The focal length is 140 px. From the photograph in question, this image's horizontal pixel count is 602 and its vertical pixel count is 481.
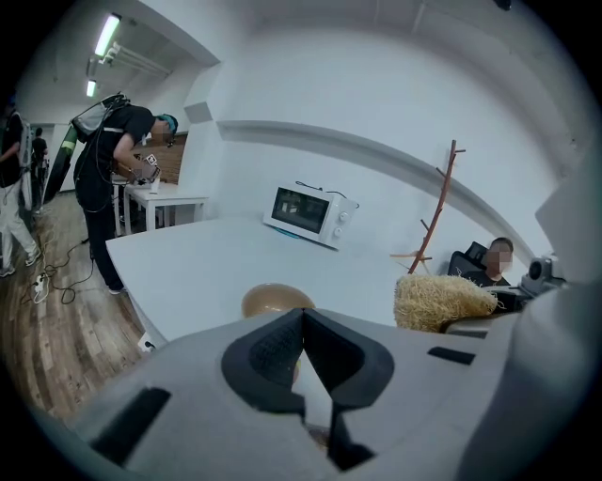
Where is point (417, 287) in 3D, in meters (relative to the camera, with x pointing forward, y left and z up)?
(0.098, -0.098, -0.041)

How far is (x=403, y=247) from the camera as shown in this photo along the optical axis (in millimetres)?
1018

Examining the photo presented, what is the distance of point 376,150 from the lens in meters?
0.900

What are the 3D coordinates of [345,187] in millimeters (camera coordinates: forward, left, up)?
(1038, -339, 411)

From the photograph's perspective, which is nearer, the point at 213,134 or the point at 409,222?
the point at 409,222

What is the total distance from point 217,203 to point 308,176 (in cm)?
100.8

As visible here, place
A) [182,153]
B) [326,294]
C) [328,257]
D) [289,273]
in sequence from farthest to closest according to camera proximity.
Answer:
[182,153] > [328,257] > [289,273] > [326,294]

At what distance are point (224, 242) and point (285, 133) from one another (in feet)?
3.676

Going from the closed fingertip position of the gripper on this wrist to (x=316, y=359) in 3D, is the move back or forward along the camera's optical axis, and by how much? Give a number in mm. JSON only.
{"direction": "back", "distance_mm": 23}

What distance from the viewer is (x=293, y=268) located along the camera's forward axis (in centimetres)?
42.6

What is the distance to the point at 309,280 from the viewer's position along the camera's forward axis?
388mm

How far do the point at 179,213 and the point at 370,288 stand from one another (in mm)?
2009

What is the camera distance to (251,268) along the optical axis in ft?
1.179

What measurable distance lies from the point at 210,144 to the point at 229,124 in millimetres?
270

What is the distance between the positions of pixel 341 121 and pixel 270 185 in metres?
0.761

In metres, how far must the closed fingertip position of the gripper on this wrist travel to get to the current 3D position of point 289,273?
0.285

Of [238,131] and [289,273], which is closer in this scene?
[289,273]

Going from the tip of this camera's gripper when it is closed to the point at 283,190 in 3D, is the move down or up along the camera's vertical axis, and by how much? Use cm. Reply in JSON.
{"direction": "up", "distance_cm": 30.2}

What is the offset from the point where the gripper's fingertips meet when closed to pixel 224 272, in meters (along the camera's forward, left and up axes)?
(0.193, 0.189, -0.023)

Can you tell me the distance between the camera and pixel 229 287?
0.878 ft

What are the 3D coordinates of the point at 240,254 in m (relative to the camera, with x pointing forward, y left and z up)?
(0.406, 0.185, -0.042)

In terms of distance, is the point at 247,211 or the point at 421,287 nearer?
the point at 421,287

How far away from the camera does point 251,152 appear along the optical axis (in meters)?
1.165

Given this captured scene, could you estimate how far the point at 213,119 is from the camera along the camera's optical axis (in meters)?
1.003

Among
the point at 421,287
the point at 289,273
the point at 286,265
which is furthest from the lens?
the point at 286,265

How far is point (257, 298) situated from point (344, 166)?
1107 millimetres

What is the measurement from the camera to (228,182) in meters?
1.288
